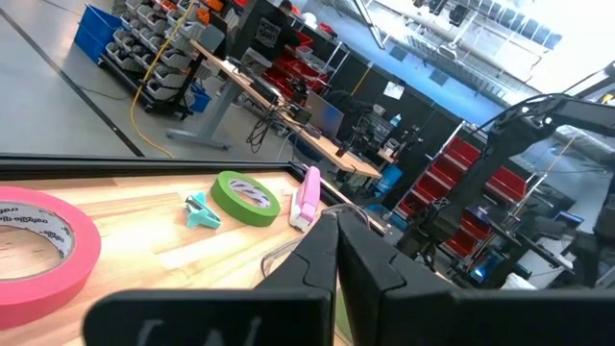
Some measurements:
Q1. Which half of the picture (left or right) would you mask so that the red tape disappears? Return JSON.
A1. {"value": "left"}

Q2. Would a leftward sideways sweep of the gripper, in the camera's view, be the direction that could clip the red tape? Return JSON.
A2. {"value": "yes"}

